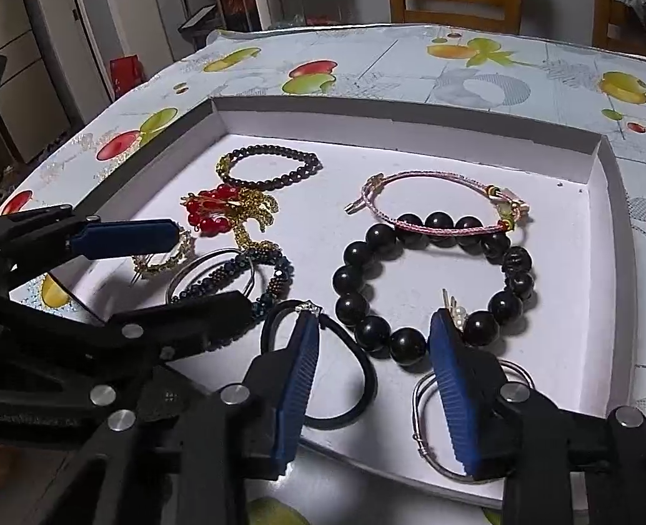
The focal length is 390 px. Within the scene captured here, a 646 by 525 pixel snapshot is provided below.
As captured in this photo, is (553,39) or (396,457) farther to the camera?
(553,39)

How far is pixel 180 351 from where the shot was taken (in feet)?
0.394

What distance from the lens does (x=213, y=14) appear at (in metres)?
2.091

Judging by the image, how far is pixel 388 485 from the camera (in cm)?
12.0

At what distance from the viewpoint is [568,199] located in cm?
18.5

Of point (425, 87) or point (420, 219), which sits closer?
point (420, 219)

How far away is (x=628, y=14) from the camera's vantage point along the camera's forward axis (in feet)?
1.948

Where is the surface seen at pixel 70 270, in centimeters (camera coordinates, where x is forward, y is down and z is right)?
(21.4, 0.9, -16.8)

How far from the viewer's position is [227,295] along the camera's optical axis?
13.7cm

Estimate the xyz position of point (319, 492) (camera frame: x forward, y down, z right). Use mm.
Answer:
(123, 84, -4)

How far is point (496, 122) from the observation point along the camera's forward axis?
0.197m

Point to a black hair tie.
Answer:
[335, 374]

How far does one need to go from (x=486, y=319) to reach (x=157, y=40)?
2.651m

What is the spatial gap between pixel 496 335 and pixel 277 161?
192 mm

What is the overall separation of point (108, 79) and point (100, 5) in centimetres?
58.9

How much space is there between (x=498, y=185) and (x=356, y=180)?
8.7 cm

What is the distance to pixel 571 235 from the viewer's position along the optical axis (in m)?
0.169

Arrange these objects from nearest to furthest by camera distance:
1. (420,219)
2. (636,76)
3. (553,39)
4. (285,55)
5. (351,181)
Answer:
(420,219)
(351,181)
(636,76)
(285,55)
(553,39)

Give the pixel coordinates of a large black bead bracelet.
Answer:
(432, 278)
